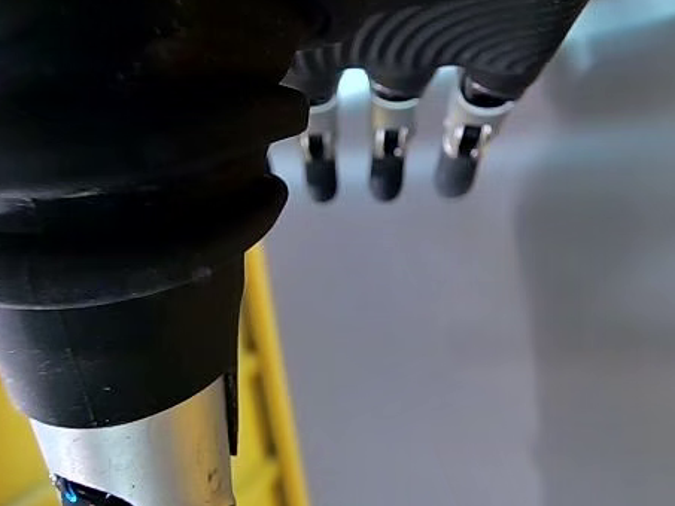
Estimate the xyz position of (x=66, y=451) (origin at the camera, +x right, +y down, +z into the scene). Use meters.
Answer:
(-0.047, 0.035, 0.078)

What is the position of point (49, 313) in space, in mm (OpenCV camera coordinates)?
(-41, 9, 63)

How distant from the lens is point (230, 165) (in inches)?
2.54

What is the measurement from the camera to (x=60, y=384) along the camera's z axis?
0.229 ft

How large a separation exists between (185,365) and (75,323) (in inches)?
0.74

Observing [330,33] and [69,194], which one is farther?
[330,33]

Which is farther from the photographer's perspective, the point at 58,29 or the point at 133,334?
the point at 133,334

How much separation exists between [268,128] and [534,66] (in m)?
0.071

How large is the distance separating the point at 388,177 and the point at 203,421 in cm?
14.2

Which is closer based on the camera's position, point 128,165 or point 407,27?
point 128,165

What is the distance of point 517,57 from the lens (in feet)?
0.321

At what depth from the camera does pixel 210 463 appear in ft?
0.284

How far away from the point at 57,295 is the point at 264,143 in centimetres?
3.4

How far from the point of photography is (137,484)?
0.265ft

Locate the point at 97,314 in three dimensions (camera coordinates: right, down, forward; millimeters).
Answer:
(-35, 9, 65)

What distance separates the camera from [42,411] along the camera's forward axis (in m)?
0.073

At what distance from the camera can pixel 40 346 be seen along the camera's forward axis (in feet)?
0.217

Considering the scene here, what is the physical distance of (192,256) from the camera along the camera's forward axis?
0.200 ft

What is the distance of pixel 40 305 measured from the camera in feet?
0.188

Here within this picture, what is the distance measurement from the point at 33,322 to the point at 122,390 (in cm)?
1.7
